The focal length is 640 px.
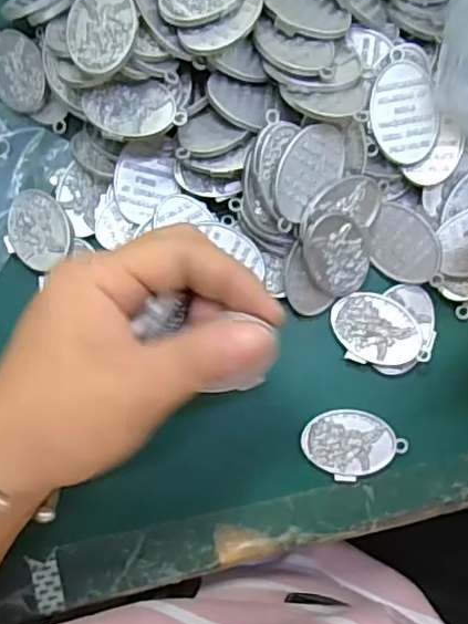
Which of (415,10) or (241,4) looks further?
(415,10)

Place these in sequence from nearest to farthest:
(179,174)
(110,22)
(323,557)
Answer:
(110,22)
(179,174)
(323,557)

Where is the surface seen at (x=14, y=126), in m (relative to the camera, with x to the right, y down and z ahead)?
(-0.107, -0.090, 0.312)

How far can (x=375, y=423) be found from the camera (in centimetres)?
29.5

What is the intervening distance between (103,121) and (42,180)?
57 millimetres

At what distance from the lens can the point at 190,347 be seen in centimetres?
21.2

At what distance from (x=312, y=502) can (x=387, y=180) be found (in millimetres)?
151

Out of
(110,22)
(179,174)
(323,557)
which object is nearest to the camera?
(110,22)

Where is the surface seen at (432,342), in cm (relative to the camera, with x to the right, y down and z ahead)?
(9.0, 1.4, 29.6)

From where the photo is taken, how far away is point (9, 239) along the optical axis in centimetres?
30.2

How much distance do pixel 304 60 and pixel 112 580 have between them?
246 mm

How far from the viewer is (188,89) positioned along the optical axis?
0.929ft

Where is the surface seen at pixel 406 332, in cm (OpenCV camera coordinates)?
(7.8, 1.0, 29.3)

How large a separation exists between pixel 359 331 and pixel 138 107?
5.47 inches

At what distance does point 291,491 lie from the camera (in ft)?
0.961

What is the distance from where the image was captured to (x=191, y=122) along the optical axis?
286 mm

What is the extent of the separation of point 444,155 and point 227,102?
9.8 cm

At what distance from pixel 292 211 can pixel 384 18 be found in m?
0.100

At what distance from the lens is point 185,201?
0.292 metres

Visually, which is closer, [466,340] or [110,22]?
[110,22]

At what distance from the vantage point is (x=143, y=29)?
0.882ft

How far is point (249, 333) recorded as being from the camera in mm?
218

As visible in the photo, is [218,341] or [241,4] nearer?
[218,341]
